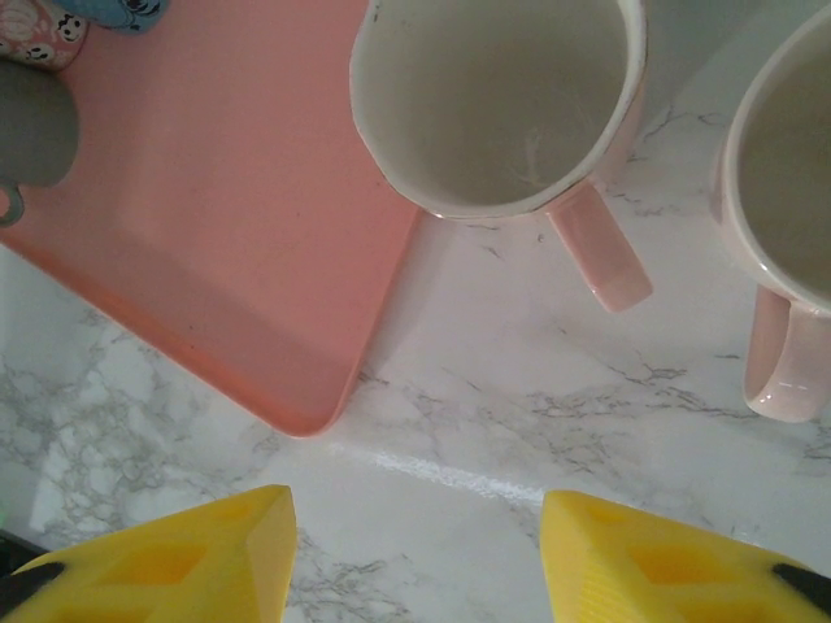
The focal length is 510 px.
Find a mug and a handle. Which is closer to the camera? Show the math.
Mug: pixel (771, 194), depth ≈ 20.2 cm
Handle: pixel (613, 271), depth ≈ 14.3 cm
Compare the depths: 14.3 < 20.2
Closer to the camera: handle
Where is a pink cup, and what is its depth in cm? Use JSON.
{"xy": [42, 38], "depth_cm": 33.2}
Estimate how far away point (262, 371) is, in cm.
31.8
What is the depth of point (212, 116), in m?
0.313
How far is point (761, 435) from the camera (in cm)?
21.8
